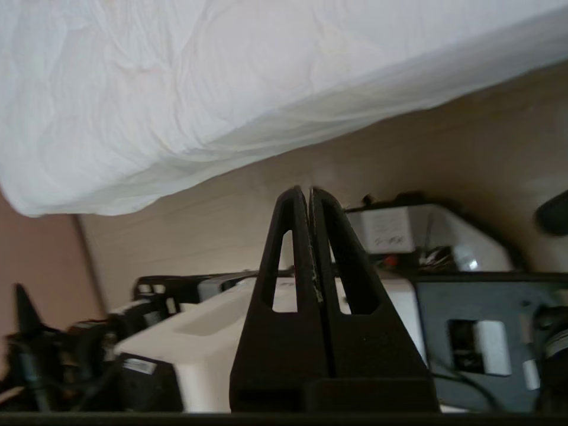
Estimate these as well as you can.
<question>Camera-to-point 277,48 range? A rough figure will do.</question>
<answer>Around 535 mm</answer>
<question>Camera-to-point 137,48 range? A rough figure will do.</question>
<answer>Around 701 mm</answer>
<question>Camera-to-point 515,21 range? A rough figure will do.</question>
<answer>Around 384 mm</answer>
<question>Camera-to-point 329,20 range? A rough figure will do.</question>
<answer>Around 482 mm</answer>
